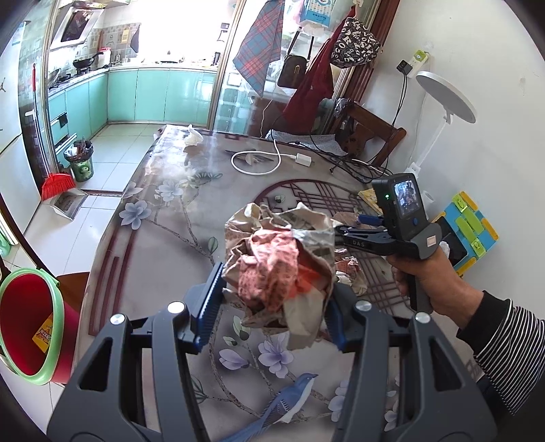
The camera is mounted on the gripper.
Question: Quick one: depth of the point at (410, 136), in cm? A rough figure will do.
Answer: Approximately 69 cm.

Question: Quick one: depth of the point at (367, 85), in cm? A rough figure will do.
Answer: Approximately 93 cm.

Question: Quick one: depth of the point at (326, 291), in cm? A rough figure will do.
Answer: Approximately 9 cm.

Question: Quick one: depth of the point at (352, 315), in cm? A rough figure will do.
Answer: Approximately 8 cm.

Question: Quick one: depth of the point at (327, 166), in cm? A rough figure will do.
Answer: Approximately 64 cm.

